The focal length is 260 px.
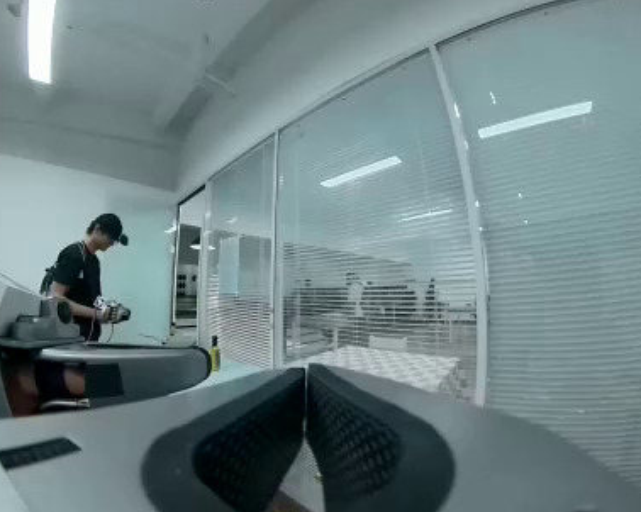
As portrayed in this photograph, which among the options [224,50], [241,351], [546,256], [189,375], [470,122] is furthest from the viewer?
[224,50]

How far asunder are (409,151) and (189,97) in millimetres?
2720

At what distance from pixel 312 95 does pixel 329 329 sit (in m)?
1.34

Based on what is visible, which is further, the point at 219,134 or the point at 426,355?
the point at 219,134

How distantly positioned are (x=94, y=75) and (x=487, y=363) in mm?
3911

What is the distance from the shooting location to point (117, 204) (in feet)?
7.85

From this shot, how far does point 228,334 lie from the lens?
5.818 feet

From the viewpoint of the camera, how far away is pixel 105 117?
226.6 cm

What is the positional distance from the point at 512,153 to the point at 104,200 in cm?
346.3

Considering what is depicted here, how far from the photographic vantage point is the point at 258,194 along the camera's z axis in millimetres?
1667

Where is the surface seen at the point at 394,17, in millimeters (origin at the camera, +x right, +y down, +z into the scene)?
(416, -1277, 1046)

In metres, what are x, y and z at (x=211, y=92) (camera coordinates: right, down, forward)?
(-1.219, -1.837, 2.417)

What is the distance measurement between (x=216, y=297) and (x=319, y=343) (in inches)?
42.12

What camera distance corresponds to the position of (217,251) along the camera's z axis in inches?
77.93

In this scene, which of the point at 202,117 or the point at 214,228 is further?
the point at 202,117

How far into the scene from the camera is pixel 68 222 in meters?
2.02

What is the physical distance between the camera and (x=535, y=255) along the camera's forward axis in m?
0.70

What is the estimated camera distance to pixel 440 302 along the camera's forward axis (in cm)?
90.0

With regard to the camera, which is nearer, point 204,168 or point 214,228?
point 214,228

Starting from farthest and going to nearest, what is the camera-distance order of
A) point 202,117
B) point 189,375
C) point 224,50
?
1. point 202,117
2. point 224,50
3. point 189,375

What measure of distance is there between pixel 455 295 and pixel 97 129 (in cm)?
375.1

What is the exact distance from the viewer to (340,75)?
4.158ft

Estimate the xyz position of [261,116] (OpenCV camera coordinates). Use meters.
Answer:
(-0.433, -1.048, 1.733)
